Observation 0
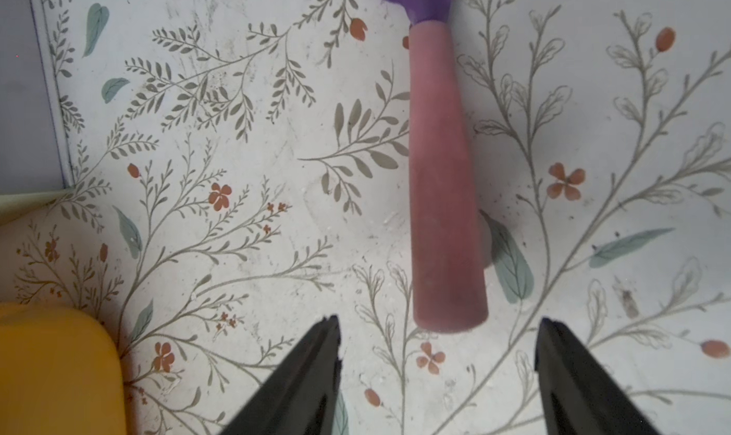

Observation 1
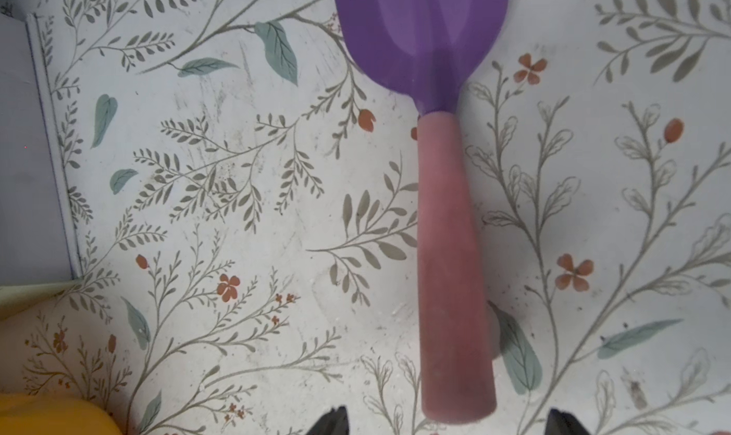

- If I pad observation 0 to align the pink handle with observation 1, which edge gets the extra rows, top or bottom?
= top
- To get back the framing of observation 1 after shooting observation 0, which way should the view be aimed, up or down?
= up
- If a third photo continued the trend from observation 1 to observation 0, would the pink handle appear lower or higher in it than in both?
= higher
